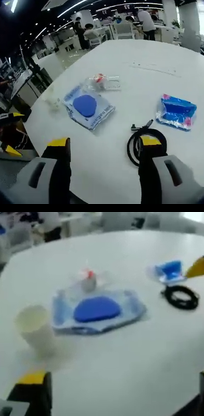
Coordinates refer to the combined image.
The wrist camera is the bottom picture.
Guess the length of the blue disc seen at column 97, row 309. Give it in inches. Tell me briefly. Around 4 inches long.
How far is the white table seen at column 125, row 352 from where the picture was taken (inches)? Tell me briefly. 10 inches, roughly.
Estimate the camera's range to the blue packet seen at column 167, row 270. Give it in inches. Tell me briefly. Approximately 18 inches.
